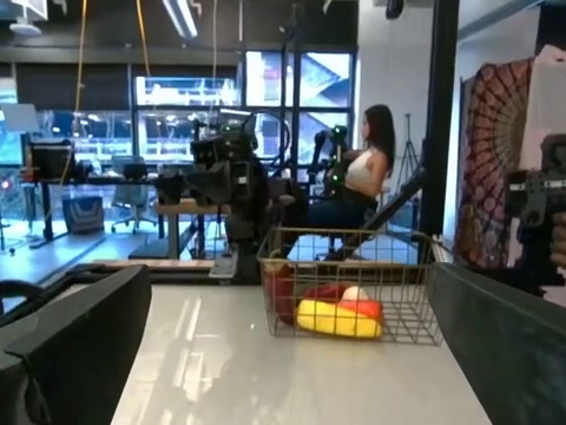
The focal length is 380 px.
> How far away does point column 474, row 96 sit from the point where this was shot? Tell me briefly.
Looks like 3.28 metres.
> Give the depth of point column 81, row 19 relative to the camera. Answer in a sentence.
I'd say 4.16 metres.
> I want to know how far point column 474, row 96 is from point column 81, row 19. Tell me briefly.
Around 4.15 metres.
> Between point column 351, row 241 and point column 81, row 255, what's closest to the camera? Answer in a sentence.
I'd say point column 351, row 241.
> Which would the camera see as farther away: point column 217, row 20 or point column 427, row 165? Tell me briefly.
Probably point column 217, row 20.
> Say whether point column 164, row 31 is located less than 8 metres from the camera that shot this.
yes
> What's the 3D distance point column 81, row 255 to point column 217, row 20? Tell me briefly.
~3.00 metres
